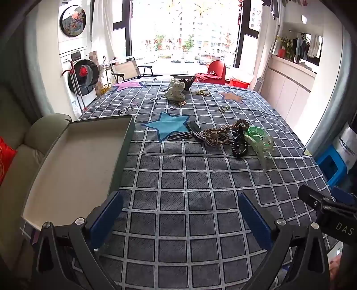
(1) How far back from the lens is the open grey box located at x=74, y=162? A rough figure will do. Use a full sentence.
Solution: Looking through the camera, the open grey box located at x=74, y=162 is about 24 cm away.
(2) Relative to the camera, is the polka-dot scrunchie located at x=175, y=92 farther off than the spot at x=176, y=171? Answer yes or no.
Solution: yes
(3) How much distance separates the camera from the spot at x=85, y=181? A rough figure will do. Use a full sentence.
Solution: The camera's distance to the spot at x=85, y=181 comes out to 21 cm.
